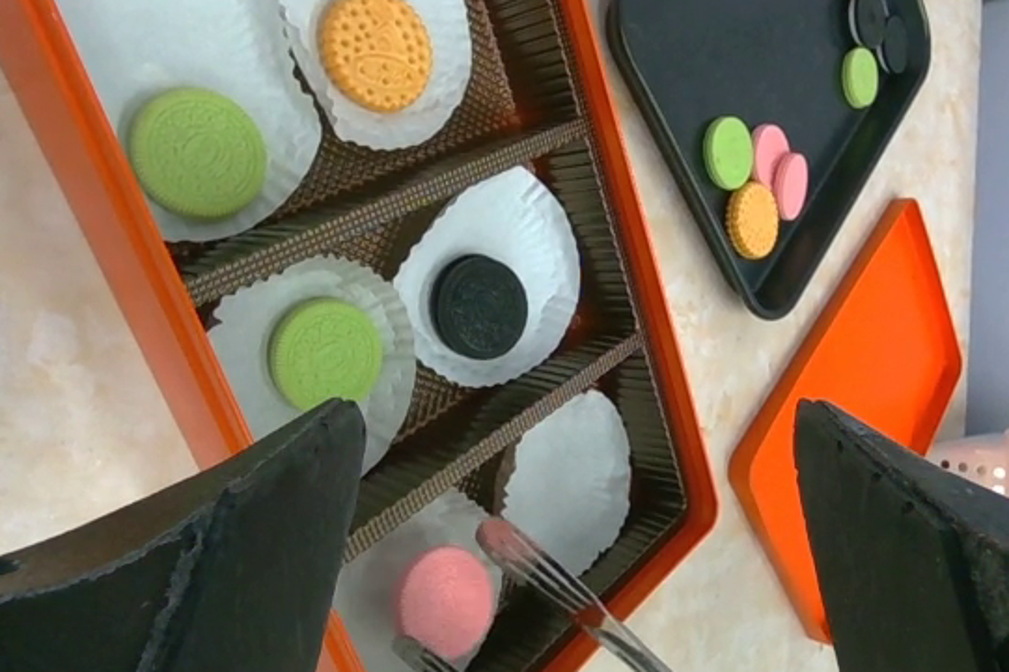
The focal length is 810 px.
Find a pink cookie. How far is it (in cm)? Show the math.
Pixel: (442, 596)
Edge pixels: (422, 643), (472, 556)
Span in the image = sqrt((472 - 422)^2 + (643 - 556)^2) = 100 px
Physical span: about 4.1 cm
Distance = focal length * physical span / span in the image = 810 * 4.1 / 100 = 33.2 cm
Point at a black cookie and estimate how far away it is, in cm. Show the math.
Pixel: (476, 297)
Edge pixels: (479, 256), (479, 359)
Span in the image = 359 - 256 = 103 px
Physical span: about 4.5 cm
Distance = focal length * physical span / span in the image = 810 * 4.5 / 103 = 35.4 cm
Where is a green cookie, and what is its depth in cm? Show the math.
Pixel: (196, 144)
Edge pixels: (196, 88), (196, 219)
Span in the image = 219 - 88 = 131 px
Physical span: about 4.4 cm
Distance = focal length * physical span / span in the image = 810 * 4.4 / 131 = 27.2 cm
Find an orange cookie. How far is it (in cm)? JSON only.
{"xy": [377, 55], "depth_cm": 31.7}
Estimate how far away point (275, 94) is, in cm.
29.0
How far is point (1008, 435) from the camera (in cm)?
71.8
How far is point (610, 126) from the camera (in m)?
0.357
